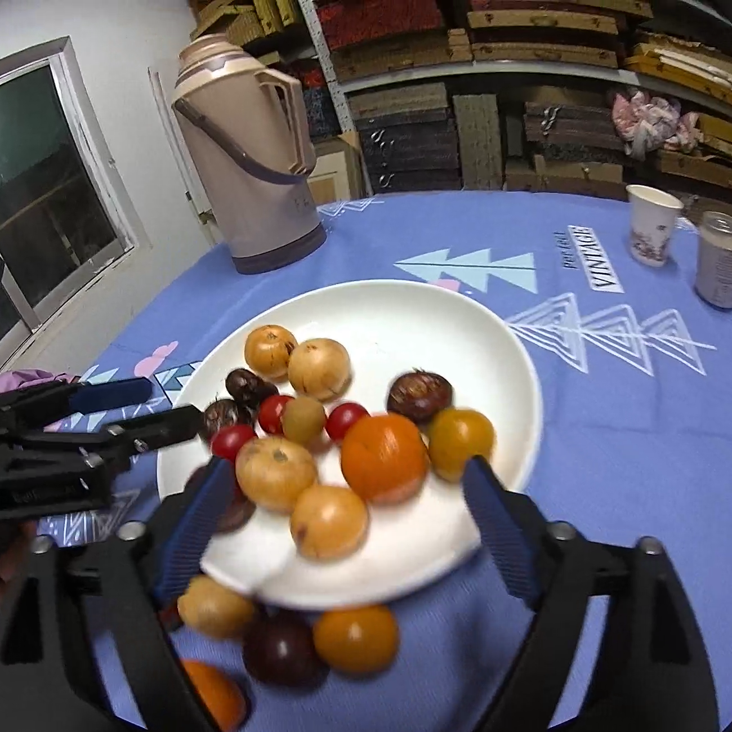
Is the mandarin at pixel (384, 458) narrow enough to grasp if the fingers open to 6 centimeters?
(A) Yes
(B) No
A
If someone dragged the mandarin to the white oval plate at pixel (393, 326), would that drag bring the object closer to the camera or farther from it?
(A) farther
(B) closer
A
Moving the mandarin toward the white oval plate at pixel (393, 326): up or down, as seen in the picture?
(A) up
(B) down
A
